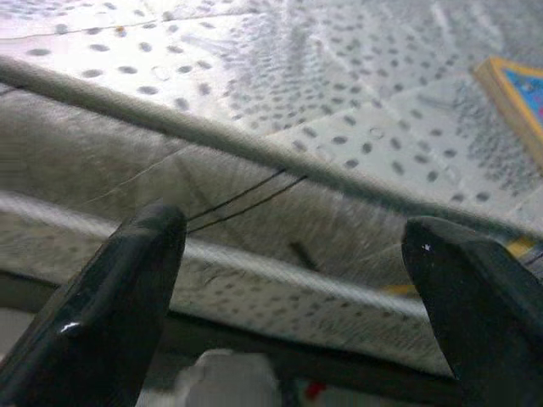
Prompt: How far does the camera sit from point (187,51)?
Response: Approximately 20.4 cm.

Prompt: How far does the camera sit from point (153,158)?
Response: Approximately 17.1 cm.

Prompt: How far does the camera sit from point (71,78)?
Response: Approximately 16.8 cm.

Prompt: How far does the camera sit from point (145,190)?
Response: Approximately 17.8 cm.

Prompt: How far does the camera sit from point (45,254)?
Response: Approximately 24.3 cm.

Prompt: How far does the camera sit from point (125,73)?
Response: Approximately 18.0 cm.

